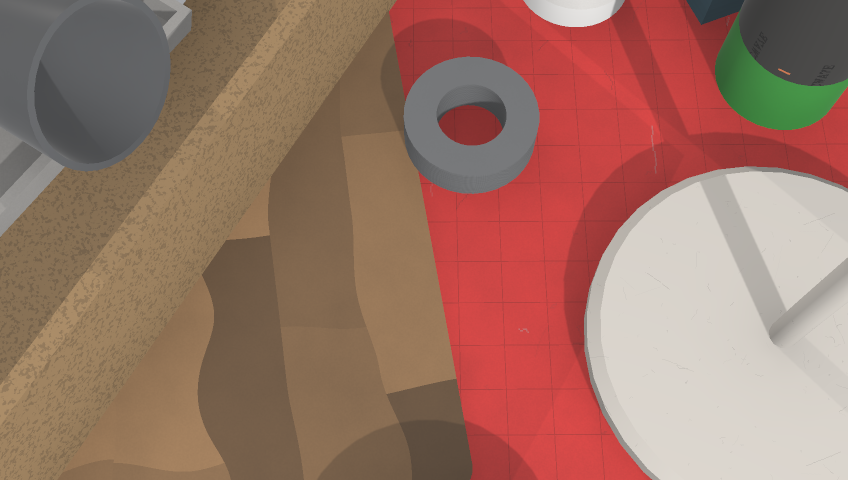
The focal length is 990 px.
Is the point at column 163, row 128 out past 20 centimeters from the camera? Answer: Yes.
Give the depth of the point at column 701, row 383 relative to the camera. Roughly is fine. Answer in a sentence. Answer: The photo places the point at column 701, row 383 at a depth of 41 centimeters.
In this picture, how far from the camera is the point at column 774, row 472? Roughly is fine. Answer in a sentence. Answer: The distance from the camera to the point at column 774, row 472 comes out to 39 centimeters.
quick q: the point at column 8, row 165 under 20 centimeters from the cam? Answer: No.
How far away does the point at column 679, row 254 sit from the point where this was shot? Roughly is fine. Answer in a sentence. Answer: In this image, the depth of the point at column 679, row 254 is roughly 43 centimeters.
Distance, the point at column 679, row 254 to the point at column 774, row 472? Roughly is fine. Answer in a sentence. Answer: The estimated distance from the point at column 774, row 472 to the point at column 679, row 254 is 10 centimeters.
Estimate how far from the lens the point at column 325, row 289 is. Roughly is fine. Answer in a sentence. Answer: The z-distance from the camera to the point at column 325, row 289 is 44 centimeters.
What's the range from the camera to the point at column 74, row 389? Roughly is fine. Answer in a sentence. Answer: The photo places the point at column 74, row 389 at a depth of 38 centimeters.
